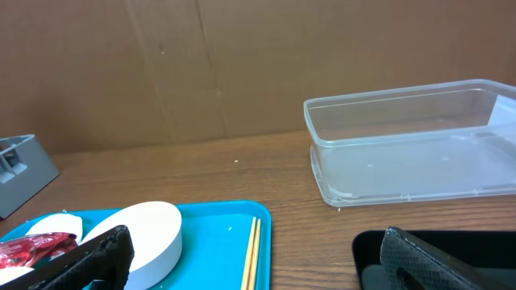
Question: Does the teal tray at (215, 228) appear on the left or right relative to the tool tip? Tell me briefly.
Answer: Left, as far as I can tell.

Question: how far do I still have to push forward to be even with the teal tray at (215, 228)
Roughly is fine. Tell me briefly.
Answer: The teal tray at (215, 228): 21 cm.

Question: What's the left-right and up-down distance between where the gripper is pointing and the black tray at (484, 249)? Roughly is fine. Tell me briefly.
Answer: 22 cm to the right and 12 cm down.

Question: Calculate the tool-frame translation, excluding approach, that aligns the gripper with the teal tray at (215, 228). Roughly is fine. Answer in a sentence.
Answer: It's 6 cm to the left and 19 cm down.

